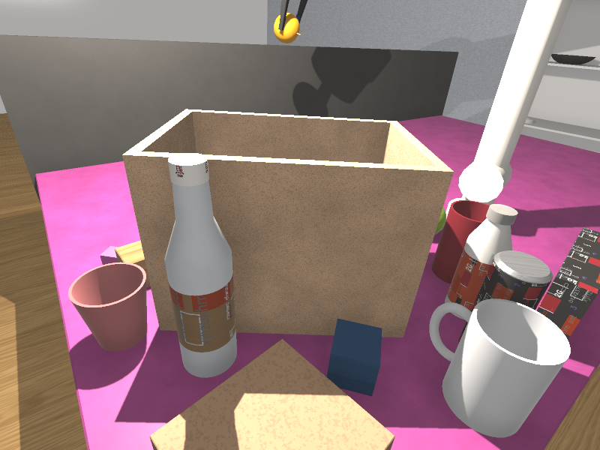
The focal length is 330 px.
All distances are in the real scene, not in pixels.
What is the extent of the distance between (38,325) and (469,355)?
1.367 meters

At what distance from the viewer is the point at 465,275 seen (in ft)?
1.407

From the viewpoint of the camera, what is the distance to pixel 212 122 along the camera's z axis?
1.532 feet

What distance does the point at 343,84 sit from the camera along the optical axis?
121.8 centimetres

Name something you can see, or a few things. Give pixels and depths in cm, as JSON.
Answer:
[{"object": "cube", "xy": [355, 356], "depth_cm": 33.0}, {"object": "cup", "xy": [119, 316], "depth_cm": 34.6}, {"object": "bottle", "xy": [481, 255], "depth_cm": 40.5}, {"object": "mug", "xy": [494, 373], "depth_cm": 28.8}]

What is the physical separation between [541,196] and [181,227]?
35.75 inches

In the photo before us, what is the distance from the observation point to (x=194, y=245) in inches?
11.08

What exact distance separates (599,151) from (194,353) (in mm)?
2231

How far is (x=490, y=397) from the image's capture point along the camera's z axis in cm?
29.9

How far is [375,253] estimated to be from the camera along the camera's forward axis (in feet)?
1.159

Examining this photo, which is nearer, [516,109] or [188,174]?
[188,174]

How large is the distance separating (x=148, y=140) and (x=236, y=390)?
0.850ft

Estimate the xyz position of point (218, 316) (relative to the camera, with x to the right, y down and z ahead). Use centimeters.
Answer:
(-7.8, 8.8, 32.0)

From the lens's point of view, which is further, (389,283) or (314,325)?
(314,325)

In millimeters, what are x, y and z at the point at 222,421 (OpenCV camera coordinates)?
(-67, 171, 290)

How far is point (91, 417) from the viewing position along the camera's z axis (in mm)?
313

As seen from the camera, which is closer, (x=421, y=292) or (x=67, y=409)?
(x=421, y=292)

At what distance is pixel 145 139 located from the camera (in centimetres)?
33.7
